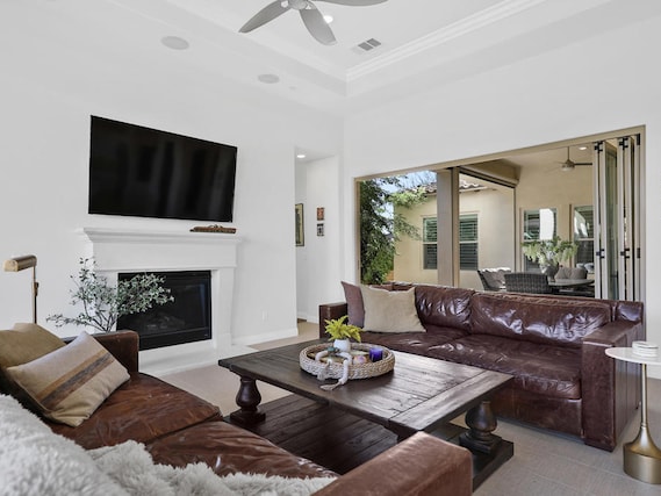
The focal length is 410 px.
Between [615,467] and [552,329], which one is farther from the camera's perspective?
[552,329]

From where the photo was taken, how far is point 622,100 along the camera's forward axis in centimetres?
397

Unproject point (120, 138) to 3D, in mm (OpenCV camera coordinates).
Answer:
(-2076, -1076, 3998)

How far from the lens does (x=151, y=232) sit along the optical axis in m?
4.09

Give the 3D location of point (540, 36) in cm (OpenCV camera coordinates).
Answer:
(199, -200, 399)

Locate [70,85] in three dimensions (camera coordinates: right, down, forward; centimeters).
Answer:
(-241, -150, 373)

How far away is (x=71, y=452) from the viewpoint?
0.72 meters

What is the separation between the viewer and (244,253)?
202 inches

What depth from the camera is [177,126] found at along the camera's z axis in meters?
4.46

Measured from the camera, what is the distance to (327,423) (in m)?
2.46

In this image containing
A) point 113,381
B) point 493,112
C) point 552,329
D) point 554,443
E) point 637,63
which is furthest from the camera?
point 493,112

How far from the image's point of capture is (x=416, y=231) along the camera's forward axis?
779 centimetres

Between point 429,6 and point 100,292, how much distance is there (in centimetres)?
396

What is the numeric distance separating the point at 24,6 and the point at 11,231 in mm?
1807

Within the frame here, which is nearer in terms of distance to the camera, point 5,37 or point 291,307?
point 5,37

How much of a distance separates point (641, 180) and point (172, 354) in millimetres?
4928

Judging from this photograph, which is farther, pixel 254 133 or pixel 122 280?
pixel 254 133

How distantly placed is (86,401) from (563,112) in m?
4.75

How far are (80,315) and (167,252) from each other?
105 centimetres

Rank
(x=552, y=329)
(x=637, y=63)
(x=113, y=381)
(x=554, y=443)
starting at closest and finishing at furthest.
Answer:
1. (x=113, y=381)
2. (x=554, y=443)
3. (x=552, y=329)
4. (x=637, y=63)

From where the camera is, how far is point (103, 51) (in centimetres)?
387

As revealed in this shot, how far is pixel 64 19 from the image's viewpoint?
3.35 metres

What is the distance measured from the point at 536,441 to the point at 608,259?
2601mm
